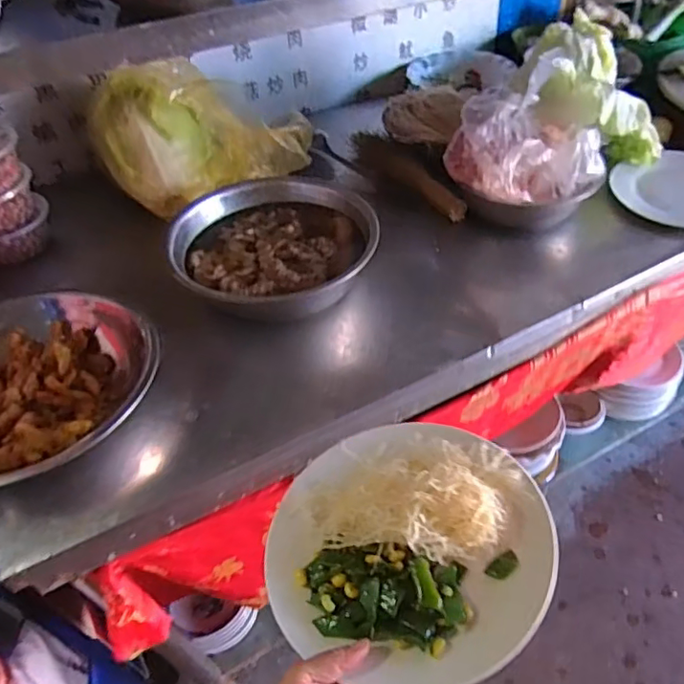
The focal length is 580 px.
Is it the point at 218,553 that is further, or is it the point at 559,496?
the point at 559,496

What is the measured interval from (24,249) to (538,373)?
0.878 metres

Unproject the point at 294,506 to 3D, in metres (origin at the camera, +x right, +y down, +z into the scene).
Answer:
(-0.044, 0.158, 0.537)

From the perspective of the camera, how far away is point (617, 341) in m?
1.013

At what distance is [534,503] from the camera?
1.574 feet

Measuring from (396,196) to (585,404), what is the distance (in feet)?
2.434

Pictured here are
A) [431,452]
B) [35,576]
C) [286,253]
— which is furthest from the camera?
[286,253]

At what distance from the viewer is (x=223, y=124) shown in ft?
3.478

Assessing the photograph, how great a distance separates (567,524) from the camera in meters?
1.445

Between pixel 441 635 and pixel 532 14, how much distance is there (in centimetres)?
164.6

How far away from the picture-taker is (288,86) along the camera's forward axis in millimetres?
1368

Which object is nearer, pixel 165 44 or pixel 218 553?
pixel 218 553

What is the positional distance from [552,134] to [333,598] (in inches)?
34.90

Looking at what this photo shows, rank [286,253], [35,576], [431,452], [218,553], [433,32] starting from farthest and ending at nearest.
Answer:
[433,32] > [286,253] > [218,553] > [35,576] > [431,452]

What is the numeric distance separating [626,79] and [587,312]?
668 mm

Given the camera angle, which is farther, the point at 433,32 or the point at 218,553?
the point at 433,32

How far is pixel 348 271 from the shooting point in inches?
32.81

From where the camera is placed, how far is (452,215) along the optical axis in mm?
1037

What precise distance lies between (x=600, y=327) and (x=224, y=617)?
903 millimetres

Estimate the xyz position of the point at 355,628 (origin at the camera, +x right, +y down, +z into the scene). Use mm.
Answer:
(11, 232, 442)

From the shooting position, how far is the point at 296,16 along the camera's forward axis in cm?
97.9

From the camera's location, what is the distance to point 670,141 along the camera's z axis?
121.6cm

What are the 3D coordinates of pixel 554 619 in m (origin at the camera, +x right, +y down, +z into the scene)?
(0.515, 0.674, 1.281)
